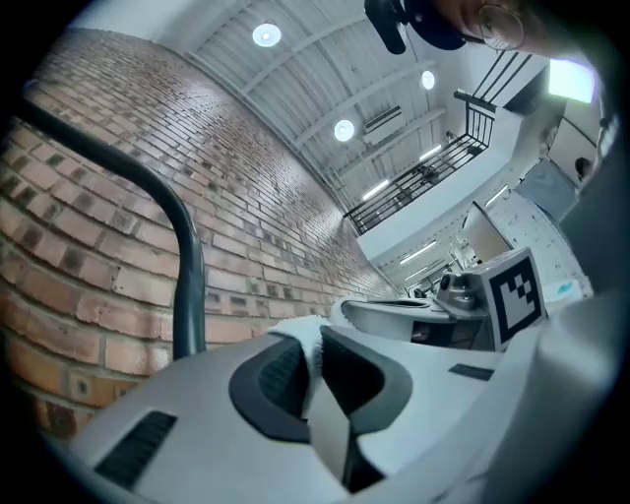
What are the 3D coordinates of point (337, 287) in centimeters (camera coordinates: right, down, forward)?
(14.4, 24.5, 90.4)

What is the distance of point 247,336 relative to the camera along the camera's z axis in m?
0.31

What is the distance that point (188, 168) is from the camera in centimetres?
39.6

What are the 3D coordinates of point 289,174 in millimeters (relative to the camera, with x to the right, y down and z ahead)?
(-273, -842, 1575)

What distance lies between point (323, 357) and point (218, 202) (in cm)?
55.8

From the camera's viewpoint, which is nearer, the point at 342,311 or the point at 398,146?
the point at 342,311

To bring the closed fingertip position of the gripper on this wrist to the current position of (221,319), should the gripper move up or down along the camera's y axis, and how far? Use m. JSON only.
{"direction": "down", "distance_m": 0.103}

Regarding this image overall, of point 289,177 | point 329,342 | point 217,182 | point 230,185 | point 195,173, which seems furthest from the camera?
point 289,177

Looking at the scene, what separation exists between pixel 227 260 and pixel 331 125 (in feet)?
15.57

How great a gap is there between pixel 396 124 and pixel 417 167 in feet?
6.15

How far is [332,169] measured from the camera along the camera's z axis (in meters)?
4.55

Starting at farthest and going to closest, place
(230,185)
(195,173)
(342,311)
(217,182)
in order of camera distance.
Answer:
1. (230,185)
2. (217,182)
3. (195,173)
4. (342,311)

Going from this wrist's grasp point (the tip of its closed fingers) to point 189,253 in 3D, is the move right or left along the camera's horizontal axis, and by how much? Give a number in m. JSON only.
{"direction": "left", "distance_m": 0.117}

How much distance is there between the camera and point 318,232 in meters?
1.22

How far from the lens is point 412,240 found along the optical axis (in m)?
3.00

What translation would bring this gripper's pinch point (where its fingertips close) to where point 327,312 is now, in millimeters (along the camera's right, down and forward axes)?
(54, 242, 544)

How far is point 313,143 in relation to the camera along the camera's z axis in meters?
3.80

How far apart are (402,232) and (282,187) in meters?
2.77

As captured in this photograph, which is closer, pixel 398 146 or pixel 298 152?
pixel 298 152

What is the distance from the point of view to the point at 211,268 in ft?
1.06

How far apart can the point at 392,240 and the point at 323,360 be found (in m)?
3.34

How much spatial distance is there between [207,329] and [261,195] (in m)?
0.68

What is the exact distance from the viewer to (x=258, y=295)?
1.320ft

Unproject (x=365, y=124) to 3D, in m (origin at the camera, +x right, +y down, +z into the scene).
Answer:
(1.556, -3.750, 3.572)

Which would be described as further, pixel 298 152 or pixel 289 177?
pixel 298 152

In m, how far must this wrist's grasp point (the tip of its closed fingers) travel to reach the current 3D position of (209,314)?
0.29

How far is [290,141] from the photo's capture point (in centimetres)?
339.1
